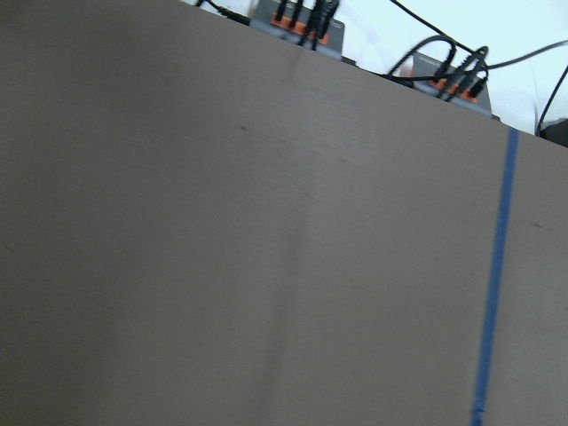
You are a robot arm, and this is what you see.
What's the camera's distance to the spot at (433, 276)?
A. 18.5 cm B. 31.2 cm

B

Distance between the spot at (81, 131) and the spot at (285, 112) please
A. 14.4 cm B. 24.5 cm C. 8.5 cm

A

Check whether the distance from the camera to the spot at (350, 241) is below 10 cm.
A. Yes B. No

B

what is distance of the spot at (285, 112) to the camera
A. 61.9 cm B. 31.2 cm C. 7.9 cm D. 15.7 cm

B

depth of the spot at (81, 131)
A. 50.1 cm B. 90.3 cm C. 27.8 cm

C

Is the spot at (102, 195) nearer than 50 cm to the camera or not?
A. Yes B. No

A

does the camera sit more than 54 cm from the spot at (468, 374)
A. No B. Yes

A

